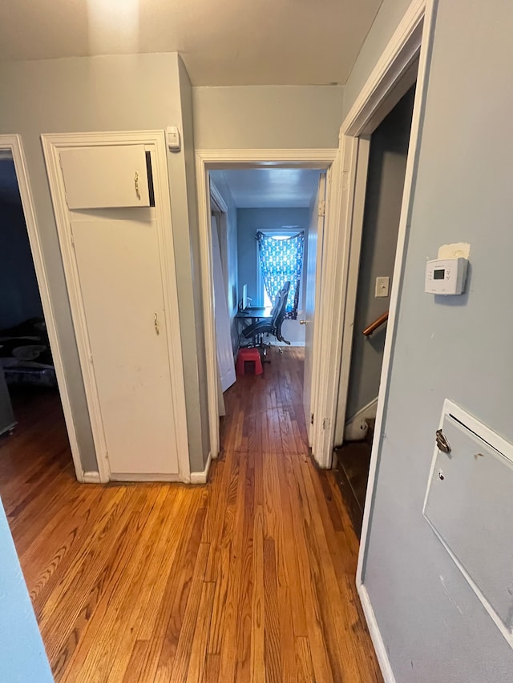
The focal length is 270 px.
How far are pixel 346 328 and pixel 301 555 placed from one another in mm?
1250

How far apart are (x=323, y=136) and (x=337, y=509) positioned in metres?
2.16

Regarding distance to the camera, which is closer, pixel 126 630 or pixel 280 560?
pixel 126 630

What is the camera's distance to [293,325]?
17.1 ft

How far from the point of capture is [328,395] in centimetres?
182

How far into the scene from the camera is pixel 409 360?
840 mm

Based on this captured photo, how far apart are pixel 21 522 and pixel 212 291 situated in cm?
174

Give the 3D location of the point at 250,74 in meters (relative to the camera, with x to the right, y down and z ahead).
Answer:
(-0.03, -1.39, 1.43)

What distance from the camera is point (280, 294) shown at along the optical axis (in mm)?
4363

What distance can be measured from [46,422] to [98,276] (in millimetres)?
1916

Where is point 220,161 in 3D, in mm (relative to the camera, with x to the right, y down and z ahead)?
(-210, -1041, 1585)

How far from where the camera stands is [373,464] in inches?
42.3

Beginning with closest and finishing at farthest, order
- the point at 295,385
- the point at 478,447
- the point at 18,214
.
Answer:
the point at 478,447
the point at 295,385
the point at 18,214

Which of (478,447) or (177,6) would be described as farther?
(177,6)

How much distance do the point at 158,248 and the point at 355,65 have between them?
4.35 ft

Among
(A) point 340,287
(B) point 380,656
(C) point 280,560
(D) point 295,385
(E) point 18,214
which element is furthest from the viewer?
(E) point 18,214

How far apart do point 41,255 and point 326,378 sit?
1.83 m

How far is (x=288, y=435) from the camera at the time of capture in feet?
7.79

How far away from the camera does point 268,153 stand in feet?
5.12

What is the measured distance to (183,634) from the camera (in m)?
1.09

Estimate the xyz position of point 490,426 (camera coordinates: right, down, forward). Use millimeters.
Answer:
(474, 172, 556)

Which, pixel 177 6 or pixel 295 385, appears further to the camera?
pixel 295 385

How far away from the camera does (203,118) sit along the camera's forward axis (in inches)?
61.0
